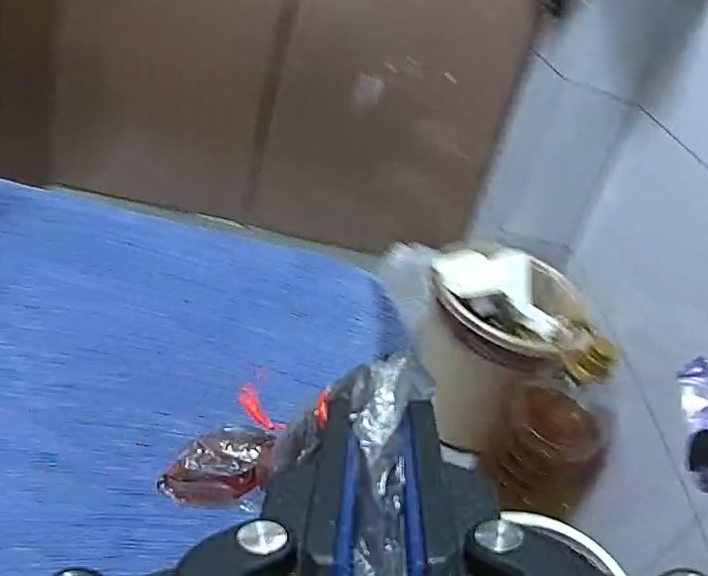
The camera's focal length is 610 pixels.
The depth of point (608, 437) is 33.1 inches.
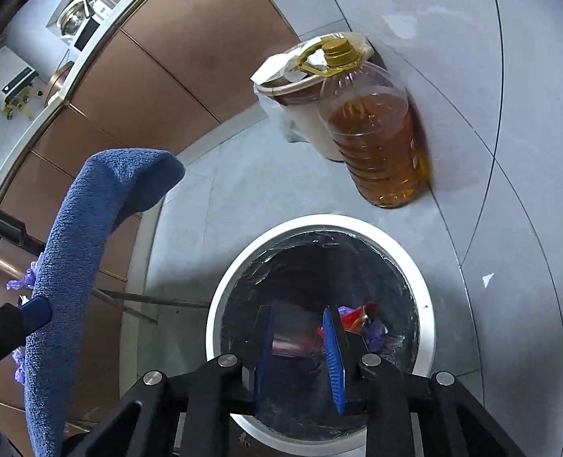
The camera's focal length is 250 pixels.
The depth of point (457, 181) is 10.7 inches.
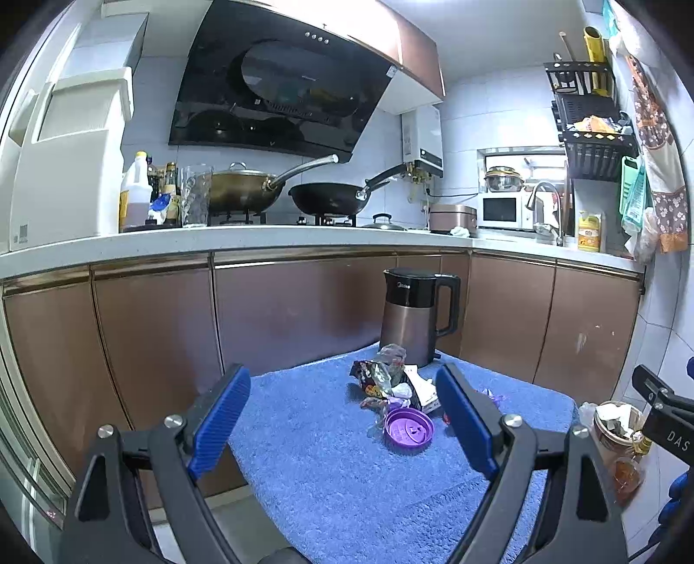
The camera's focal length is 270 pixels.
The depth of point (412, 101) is 50.7 inches.
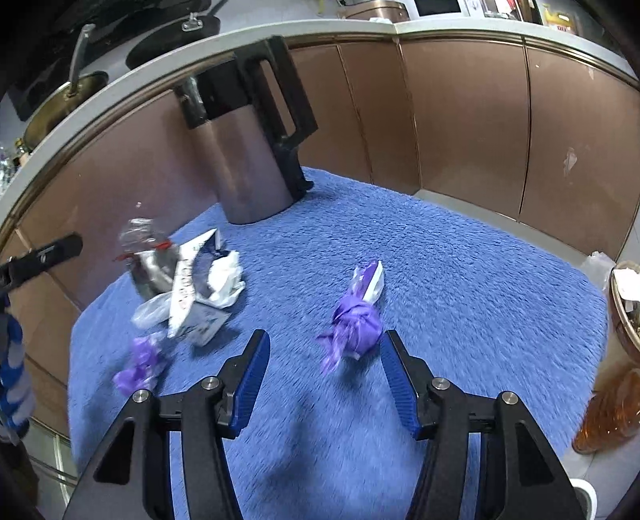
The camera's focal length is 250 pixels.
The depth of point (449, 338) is 6.1 inches.
